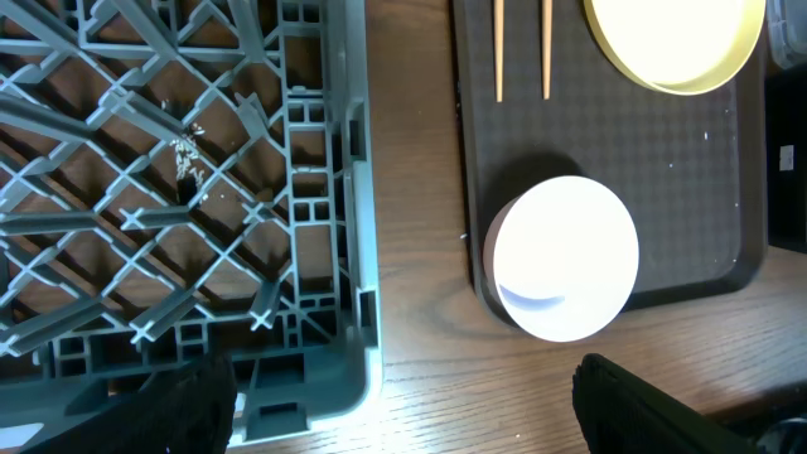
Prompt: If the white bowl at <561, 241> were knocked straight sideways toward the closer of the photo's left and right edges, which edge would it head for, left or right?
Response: Right.

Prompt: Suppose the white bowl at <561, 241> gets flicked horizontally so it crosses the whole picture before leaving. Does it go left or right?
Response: Left.

